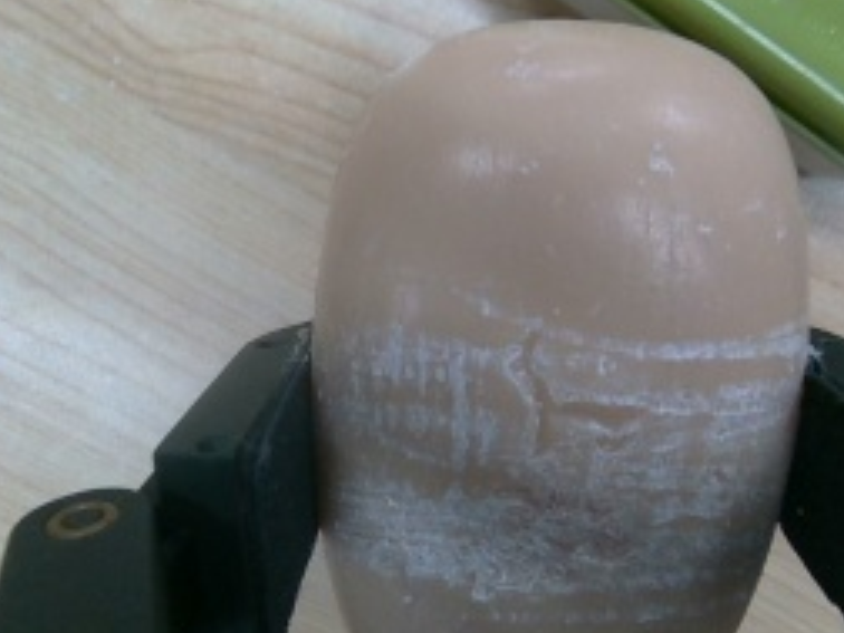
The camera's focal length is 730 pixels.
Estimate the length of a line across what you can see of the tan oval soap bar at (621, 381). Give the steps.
Actual span ≈ 5.3 cm
Endpoints: (316, 381), (798, 381)
Span in pixels = 798 - 316 = 482 px
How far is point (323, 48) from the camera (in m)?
0.127
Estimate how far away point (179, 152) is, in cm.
13.1
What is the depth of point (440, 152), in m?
0.069
